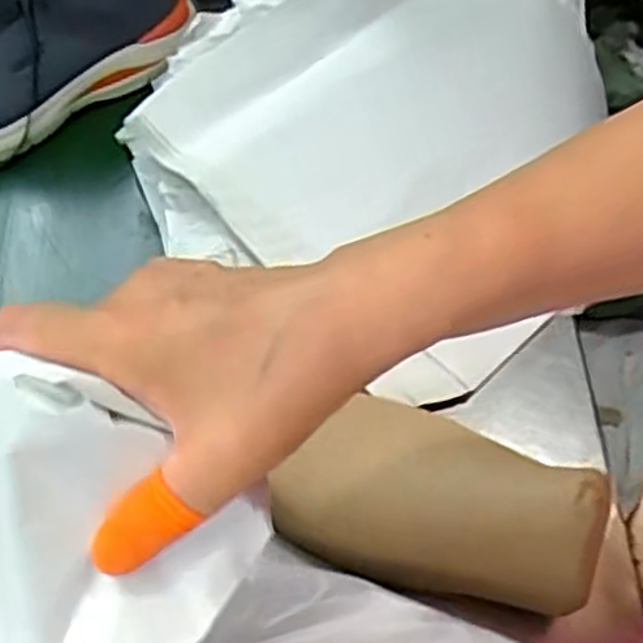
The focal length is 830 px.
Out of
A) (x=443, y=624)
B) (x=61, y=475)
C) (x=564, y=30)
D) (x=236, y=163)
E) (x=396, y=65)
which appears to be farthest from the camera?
(x=564, y=30)

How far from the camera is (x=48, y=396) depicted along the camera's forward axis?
0.796 ft

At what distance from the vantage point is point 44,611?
0.259 meters

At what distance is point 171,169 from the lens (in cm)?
66.6

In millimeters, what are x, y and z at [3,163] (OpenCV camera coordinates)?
(-283, -140, 731)

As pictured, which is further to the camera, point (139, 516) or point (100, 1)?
point (100, 1)

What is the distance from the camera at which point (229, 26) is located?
29.62 inches

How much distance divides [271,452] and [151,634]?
79 mm

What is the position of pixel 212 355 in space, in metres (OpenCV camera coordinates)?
(-0.034, 0.011, 0.259)

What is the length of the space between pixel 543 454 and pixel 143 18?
0.499 meters

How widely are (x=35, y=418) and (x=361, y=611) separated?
25.4 centimetres

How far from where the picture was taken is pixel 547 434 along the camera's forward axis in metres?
0.598

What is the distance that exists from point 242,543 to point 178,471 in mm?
44

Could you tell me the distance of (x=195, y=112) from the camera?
68.2 centimetres

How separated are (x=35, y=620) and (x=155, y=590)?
0.137 ft

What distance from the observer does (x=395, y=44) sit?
0.763m

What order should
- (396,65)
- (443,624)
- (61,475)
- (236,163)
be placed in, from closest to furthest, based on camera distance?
1. (61,475)
2. (443,624)
3. (236,163)
4. (396,65)

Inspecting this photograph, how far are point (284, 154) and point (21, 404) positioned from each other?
0.495 m

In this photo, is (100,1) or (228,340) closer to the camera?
(228,340)

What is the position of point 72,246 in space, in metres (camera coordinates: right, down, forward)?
(-0.202, -0.060, 0.667)

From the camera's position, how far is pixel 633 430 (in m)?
1.140

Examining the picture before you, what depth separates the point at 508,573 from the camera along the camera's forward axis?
1.537ft
